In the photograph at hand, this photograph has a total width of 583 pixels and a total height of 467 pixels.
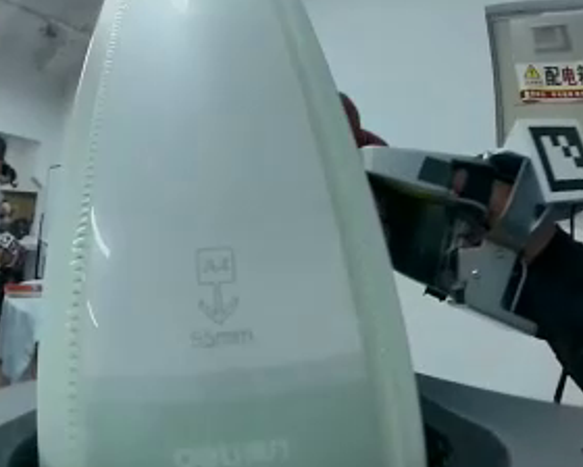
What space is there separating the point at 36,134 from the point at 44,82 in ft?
2.441

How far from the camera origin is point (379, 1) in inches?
48.68

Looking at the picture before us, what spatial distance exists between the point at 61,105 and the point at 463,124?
15.226 ft

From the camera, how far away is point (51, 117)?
10.995 feet

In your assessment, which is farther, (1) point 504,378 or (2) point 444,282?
(1) point 504,378

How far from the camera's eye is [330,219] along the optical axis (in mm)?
81

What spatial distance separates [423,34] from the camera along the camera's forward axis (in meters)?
1.146

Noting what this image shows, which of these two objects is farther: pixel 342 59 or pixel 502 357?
pixel 342 59

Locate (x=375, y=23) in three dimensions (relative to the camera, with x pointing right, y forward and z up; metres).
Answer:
(0.407, 1.250, 0.923)

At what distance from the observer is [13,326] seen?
3.925 feet

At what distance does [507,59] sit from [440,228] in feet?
3.903

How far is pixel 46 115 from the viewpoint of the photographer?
3.286m

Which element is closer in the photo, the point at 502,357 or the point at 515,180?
the point at 515,180

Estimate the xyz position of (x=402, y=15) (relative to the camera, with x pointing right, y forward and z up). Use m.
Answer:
(0.515, 1.187, 0.925)

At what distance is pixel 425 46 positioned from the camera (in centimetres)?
114.4

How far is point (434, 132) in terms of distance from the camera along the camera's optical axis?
44.94 inches

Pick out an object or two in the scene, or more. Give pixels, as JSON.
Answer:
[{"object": "file", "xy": [227, 309]}]

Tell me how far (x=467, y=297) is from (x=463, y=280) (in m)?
0.013
